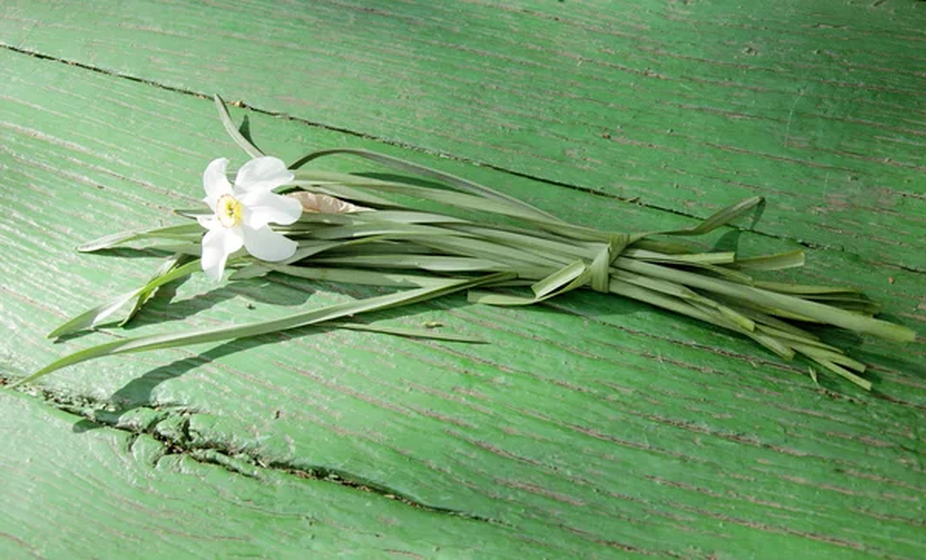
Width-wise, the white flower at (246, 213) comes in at six centimetres.
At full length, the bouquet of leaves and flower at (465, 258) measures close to thirty-six centimetres.
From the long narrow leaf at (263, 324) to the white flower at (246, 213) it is five centimetres.
